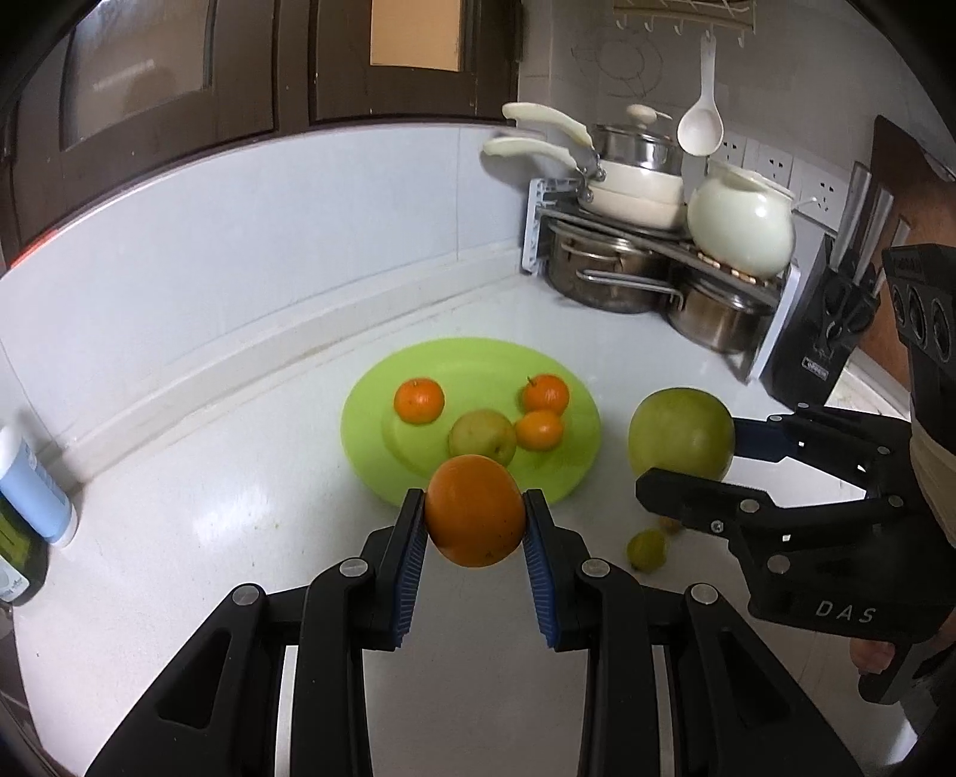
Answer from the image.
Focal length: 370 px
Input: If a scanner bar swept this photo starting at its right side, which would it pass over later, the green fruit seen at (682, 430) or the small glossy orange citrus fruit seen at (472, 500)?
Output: the small glossy orange citrus fruit
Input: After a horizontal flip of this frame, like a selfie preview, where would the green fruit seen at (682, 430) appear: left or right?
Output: left
